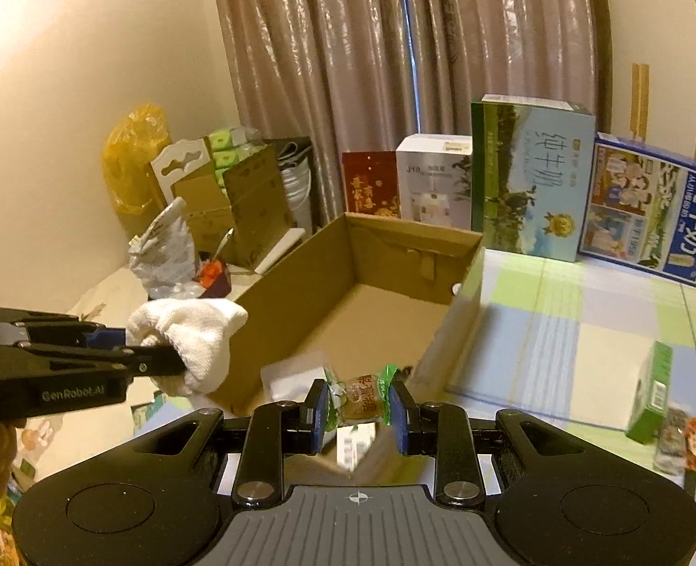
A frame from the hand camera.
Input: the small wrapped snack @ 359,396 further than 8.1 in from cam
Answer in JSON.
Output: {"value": false}
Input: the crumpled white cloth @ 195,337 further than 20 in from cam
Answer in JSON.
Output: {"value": false}
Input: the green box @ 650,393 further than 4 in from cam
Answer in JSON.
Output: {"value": true}
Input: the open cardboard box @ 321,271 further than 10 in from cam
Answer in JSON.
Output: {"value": true}
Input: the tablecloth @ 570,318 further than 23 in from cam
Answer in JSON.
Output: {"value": false}
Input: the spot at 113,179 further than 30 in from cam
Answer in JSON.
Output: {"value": true}
